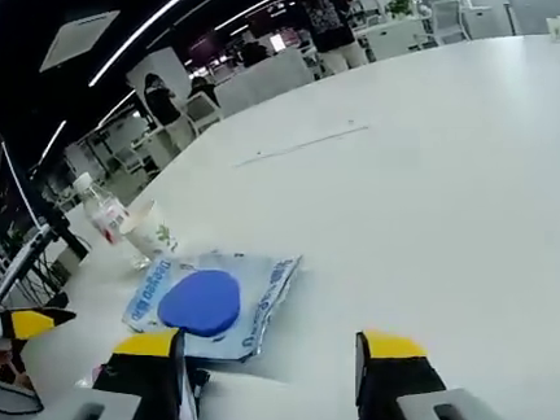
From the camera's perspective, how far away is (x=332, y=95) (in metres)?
0.686

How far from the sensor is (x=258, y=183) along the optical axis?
0.443 metres

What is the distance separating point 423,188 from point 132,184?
15.459 ft

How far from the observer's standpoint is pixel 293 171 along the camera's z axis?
0.418 meters

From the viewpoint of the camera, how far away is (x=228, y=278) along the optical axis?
26.5 centimetres

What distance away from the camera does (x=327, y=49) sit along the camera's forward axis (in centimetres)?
226.9

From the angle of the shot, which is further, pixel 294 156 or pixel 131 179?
pixel 131 179

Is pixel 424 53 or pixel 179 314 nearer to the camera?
pixel 179 314

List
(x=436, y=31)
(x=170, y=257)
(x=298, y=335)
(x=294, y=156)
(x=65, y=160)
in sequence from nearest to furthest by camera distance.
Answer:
1. (x=298, y=335)
2. (x=170, y=257)
3. (x=294, y=156)
4. (x=436, y=31)
5. (x=65, y=160)

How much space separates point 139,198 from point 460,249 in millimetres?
850

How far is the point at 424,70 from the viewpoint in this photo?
21.99 inches

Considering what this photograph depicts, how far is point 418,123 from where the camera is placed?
36.2 centimetres

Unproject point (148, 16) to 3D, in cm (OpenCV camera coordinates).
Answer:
(-197.6, -301.8, 305.5)

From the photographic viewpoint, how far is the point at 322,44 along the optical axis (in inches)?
88.33

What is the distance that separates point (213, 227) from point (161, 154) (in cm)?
401.5

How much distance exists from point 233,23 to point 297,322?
18.105 ft

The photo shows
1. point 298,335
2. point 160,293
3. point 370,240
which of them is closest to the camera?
point 298,335

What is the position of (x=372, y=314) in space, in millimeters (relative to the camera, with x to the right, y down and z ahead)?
(67, 74, 178)

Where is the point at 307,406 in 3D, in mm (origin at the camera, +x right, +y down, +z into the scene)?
(20, 126, 142)

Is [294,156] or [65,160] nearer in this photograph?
[294,156]

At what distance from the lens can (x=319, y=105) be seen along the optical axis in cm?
65.6

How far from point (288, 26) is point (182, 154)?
2718 mm

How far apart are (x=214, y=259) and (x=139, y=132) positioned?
5.243m
